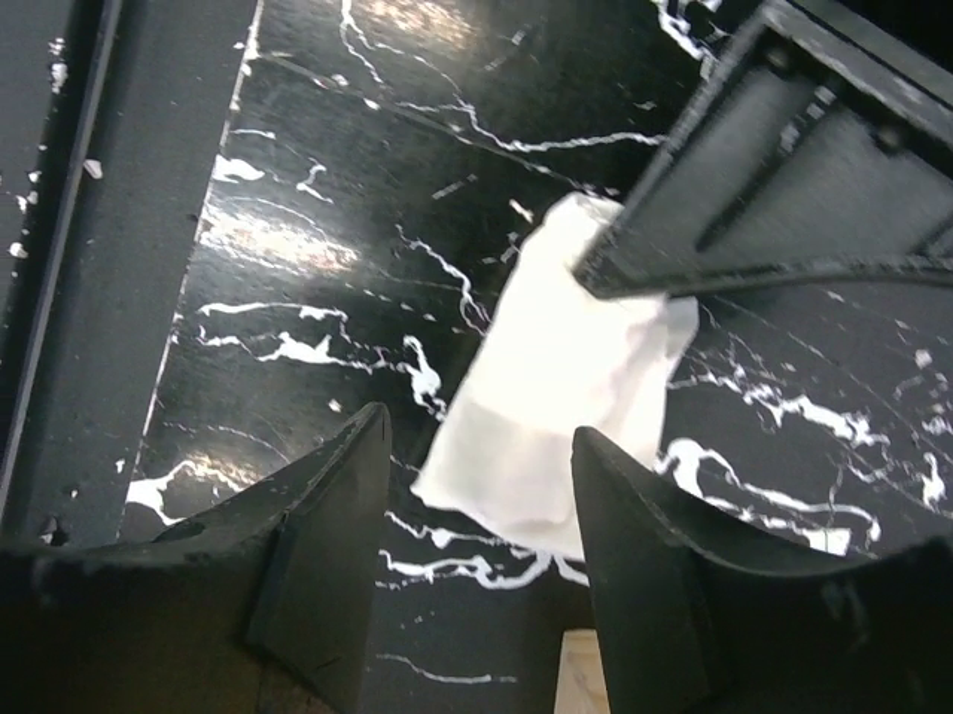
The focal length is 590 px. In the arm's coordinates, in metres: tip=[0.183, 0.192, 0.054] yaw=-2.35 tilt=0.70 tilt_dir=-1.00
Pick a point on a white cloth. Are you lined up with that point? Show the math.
White cloth: at (568, 360)
Spot straight below the gripper: (459, 409)
Error right in the picture ≈ 0.030 m
Error up in the picture ≈ 0.015 m
Picture right, in the arm's axes = (cos(yaw), sin(yaw)) = (cos(-2.35), sin(-2.35)) = (-0.703, -0.711)
Picture up, in the arm's axes = (-sin(yaw), cos(yaw)) = (0.711, -0.703)
Move = error right × picture right + error up × picture up = 0.030 × (-0.703, -0.711) + 0.015 × (0.711, -0.703) = (-0.010, -0.032) m
Target = tip + move = (0.183, 0.192) + (-0.010, -0.032) = (0.173, 0.160) m
Distance to move = √((-0.010)² + (-0.032)²) = 0.034 m
Lined up (within 0.02 m)? 0.034 ≥ 0.02, so no
